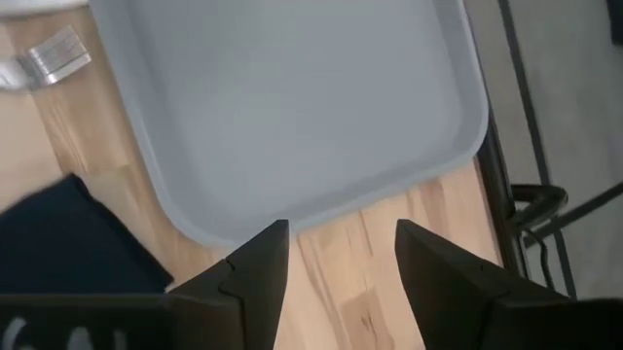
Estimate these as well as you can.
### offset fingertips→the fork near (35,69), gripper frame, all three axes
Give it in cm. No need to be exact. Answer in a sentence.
The fingertips need to go 21 cm to the left, 5 cm up and 14 cm forward.

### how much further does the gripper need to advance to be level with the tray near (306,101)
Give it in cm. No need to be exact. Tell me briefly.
Something like 21 cm.

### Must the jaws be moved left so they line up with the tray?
Yes.

